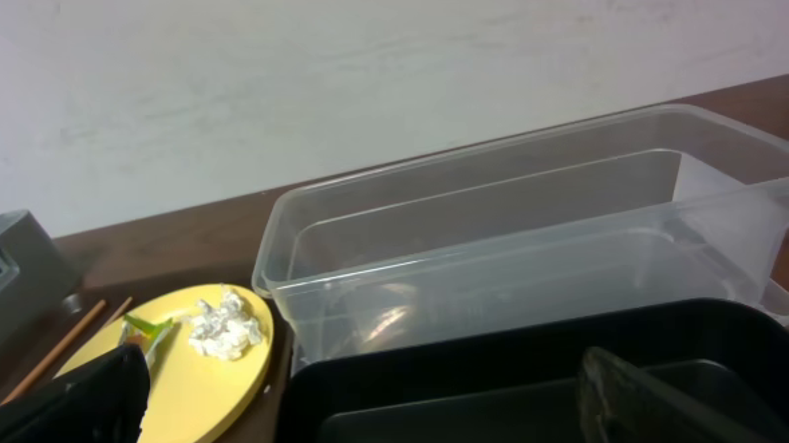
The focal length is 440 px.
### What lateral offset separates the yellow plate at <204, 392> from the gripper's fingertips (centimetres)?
left by 11.5 centimeters

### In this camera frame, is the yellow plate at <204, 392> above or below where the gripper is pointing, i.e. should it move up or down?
down

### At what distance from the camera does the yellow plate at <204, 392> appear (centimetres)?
32.4 centimeters

